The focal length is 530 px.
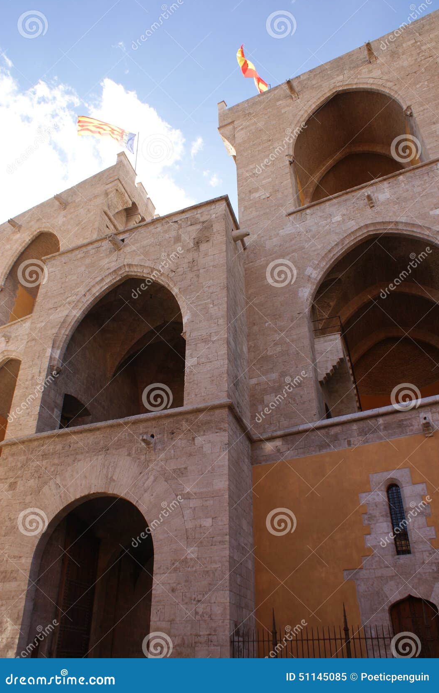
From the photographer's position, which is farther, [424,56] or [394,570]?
[424,56]

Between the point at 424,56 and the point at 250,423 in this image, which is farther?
the point at 424,56

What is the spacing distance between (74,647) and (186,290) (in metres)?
6.24

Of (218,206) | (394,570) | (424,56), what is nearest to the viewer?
(394,570)

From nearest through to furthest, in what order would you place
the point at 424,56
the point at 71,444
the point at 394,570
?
the point at 394,570, the point at 71,444, the point at 424,56

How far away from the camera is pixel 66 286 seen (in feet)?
35.8

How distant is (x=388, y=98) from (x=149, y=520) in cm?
1099

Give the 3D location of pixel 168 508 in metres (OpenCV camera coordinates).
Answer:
(-0.69, 2.21, 7.27)

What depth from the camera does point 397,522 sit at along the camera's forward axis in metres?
7.19

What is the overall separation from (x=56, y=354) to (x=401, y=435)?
6230 millimetres

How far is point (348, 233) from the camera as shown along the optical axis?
1035 centimetres

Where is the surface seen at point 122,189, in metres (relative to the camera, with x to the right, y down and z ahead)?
(-2.92, -4.74, 16.10)

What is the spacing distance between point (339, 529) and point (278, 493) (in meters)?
1.07

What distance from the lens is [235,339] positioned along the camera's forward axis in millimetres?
9000

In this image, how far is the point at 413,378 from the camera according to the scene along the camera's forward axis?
15.0 metres

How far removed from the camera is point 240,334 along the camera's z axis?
31.1 feet

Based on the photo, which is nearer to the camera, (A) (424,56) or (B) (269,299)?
(B) (269,299)

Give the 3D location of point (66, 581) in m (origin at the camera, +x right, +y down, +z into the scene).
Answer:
(-2.47, 3.78, 8.60)

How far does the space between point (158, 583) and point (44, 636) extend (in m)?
2.45

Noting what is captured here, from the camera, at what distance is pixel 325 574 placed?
7.26 m

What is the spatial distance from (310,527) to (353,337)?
292 inches

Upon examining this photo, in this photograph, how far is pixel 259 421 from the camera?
8.98m

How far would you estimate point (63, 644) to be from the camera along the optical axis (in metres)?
8.45
